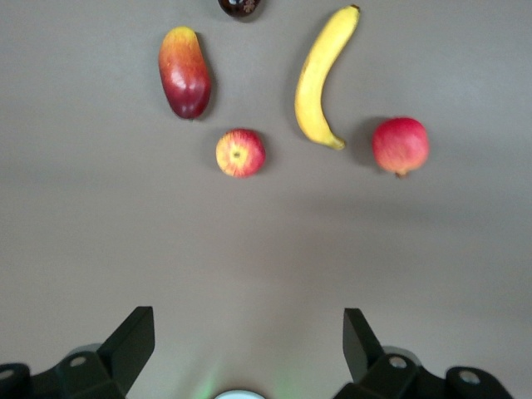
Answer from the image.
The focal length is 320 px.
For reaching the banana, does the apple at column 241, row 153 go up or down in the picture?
up
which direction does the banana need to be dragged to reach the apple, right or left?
left
